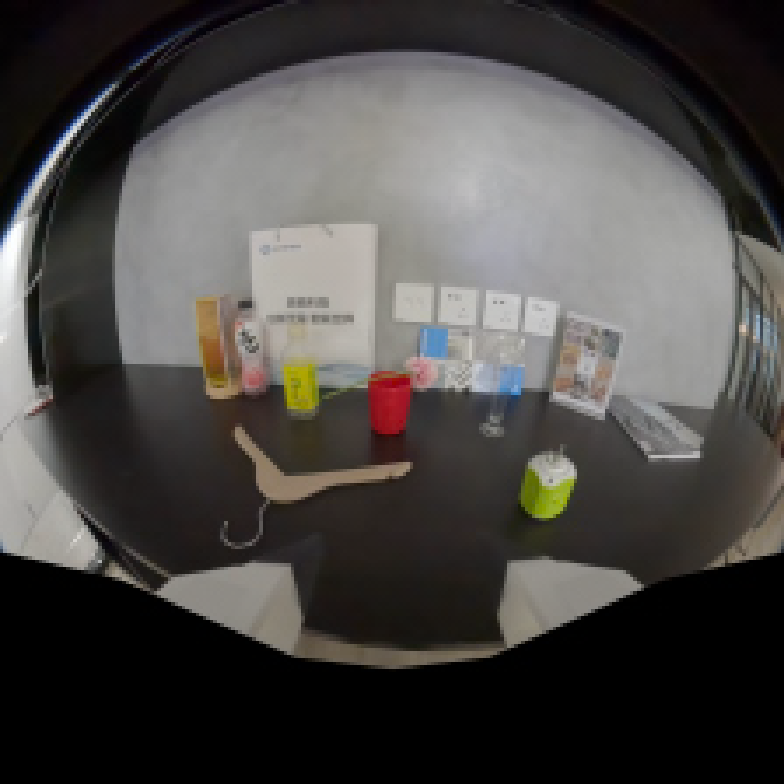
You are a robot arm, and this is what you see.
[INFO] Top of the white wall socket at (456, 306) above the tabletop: 8.5 inches
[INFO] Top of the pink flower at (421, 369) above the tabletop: 4.3 inches
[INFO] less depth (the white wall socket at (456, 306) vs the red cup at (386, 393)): the red cup
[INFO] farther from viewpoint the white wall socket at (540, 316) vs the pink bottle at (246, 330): the white wall socket
